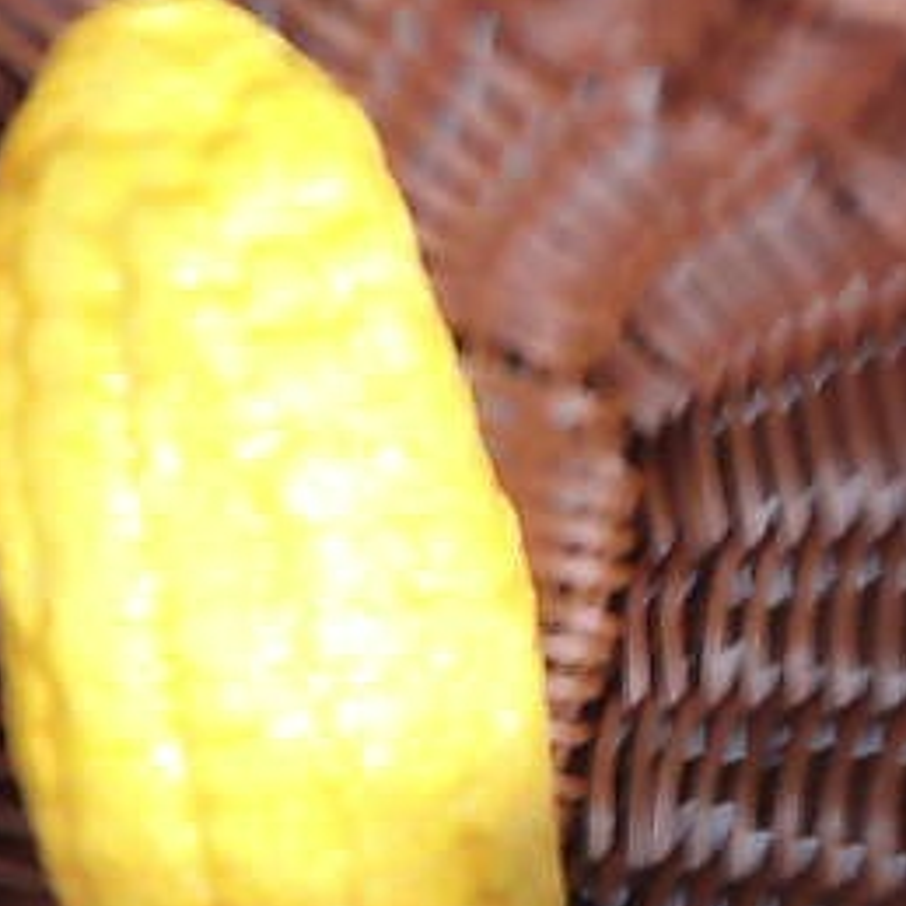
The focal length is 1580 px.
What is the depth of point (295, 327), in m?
0.099
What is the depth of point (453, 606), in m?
0.103
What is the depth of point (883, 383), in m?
0.210
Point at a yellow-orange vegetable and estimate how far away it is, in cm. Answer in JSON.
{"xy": [239, 659], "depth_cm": 9.8}
